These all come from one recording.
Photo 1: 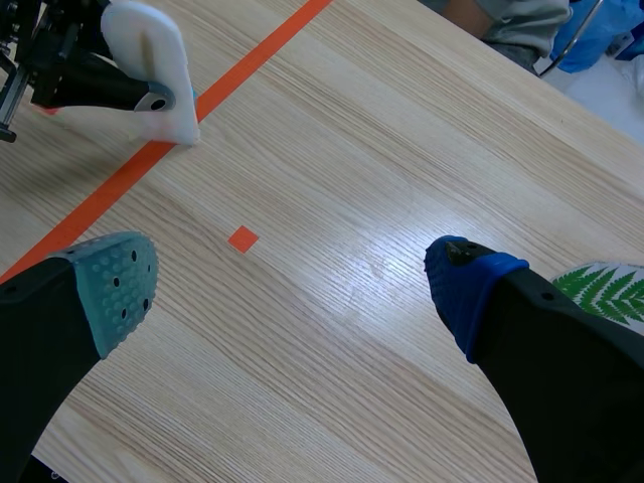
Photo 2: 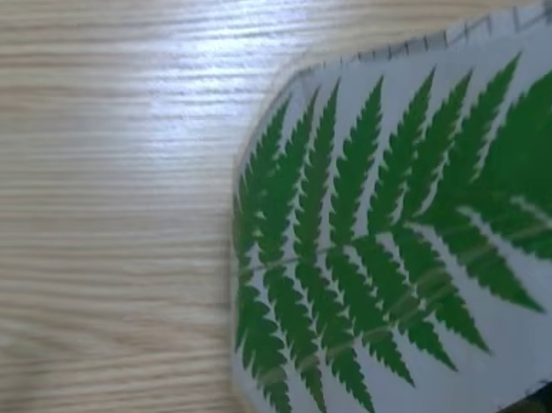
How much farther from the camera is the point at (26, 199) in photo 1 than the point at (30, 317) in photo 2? 0.138m
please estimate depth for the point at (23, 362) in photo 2 0.181m
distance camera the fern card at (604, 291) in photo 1 0.312m
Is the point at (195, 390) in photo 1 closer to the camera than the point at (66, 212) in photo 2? no
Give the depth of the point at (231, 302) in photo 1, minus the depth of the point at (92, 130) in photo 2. 0.131m
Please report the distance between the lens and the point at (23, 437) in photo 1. 0.076m
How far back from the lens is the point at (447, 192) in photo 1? 0.407m
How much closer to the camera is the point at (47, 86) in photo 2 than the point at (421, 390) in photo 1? 0.136m
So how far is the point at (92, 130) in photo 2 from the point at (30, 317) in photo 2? 0.068m
